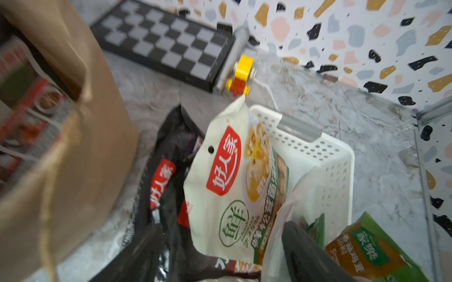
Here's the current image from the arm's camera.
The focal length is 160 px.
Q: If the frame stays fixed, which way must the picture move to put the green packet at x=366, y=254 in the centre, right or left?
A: Left.
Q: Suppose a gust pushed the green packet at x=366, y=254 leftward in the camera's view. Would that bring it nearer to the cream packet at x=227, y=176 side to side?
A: Yes.
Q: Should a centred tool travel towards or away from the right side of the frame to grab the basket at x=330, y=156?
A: Towards.
